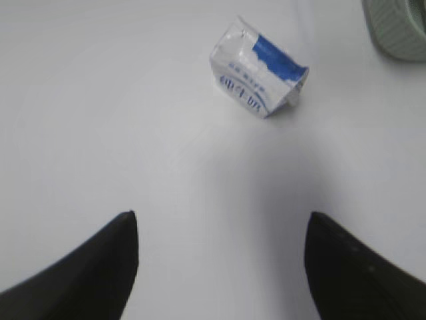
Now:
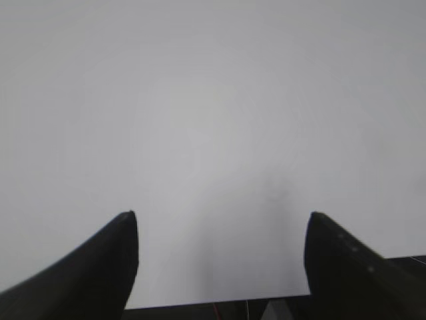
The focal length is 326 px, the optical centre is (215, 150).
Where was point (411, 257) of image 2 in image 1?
out of view
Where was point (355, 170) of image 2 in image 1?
out of view
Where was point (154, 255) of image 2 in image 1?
out of view
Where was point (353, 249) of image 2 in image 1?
on the gripper
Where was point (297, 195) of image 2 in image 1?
out of view
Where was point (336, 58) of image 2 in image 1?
hidden
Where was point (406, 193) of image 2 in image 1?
out of view
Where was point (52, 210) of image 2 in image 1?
out of view
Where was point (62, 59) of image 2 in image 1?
hidden
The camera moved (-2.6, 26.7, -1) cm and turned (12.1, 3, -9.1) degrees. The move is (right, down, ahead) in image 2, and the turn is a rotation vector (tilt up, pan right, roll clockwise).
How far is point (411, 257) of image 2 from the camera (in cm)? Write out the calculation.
Same point in image 1: out of view, so can't triangulate
Depth by eye: about 28.7 cm
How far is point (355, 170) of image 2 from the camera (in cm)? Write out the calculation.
Same point in image 1: out of view, so can't triangulate
Depth by eye: about 29.9 cm
